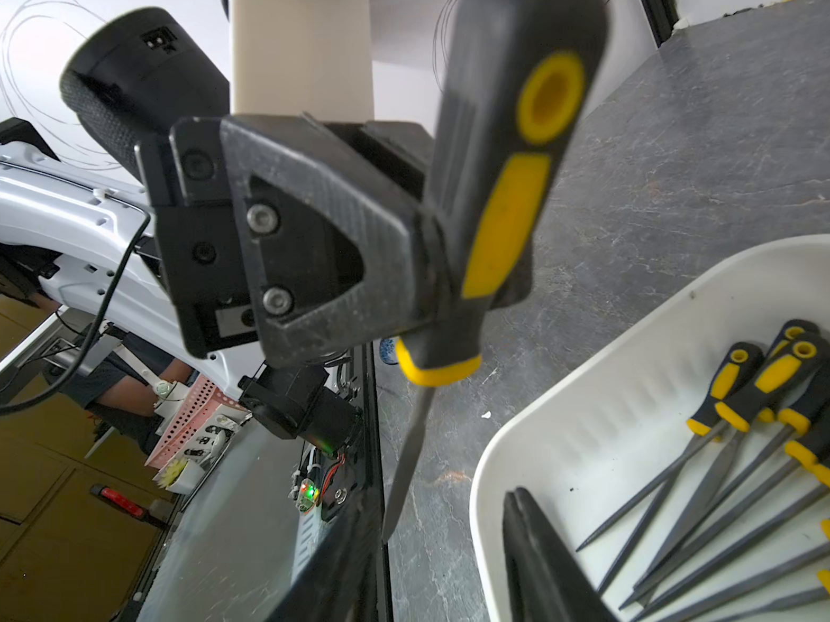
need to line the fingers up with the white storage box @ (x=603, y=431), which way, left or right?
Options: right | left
right

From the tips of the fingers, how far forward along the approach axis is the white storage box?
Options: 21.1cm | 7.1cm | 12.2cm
12.2cm

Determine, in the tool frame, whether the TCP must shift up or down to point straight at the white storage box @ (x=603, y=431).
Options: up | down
down

